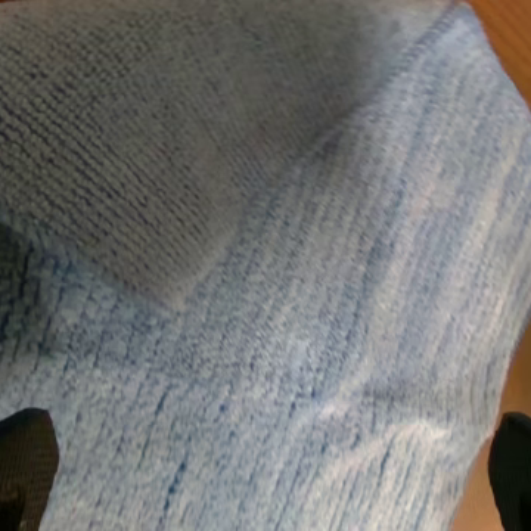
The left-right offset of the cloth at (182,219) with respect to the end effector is 0.9 inches left.
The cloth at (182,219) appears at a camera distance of 5.2 inches.
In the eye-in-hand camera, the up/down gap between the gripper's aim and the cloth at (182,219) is 1.0 inches up.
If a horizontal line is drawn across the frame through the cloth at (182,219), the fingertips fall below it.
